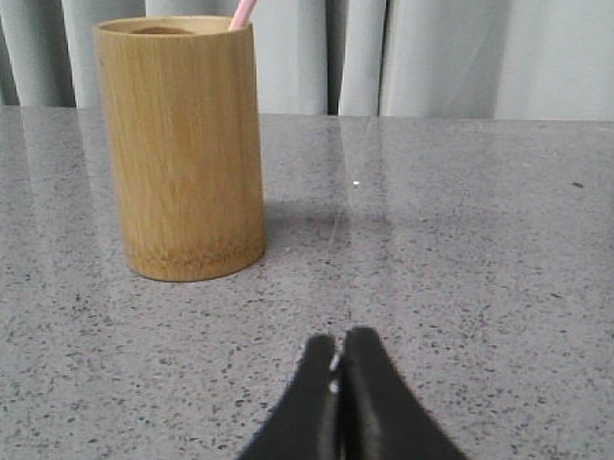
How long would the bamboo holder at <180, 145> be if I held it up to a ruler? 0.148 m
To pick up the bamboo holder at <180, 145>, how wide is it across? 0.073 m
